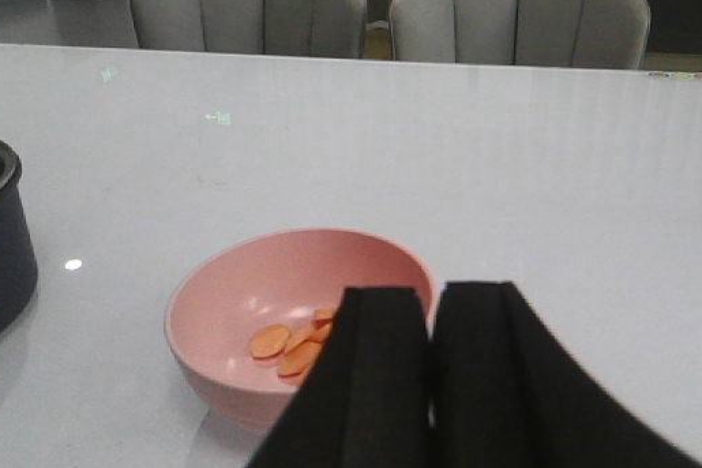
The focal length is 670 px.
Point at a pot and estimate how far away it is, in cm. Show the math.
Position in the image: (7, 253)
Edges: (10, 148), (10, 322)
Size in pixels = 322 - 148 = 174 px
Physical size ≈ 10.6 cm
Distance = focal length × physical size / size in pixels = 670 × 10.6 / 174 = 40.8 cm
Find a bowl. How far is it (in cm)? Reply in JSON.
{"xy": [274, 277], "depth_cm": 38.7}
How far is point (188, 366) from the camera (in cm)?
29.2
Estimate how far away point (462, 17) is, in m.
1.230
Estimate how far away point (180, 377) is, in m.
0.366
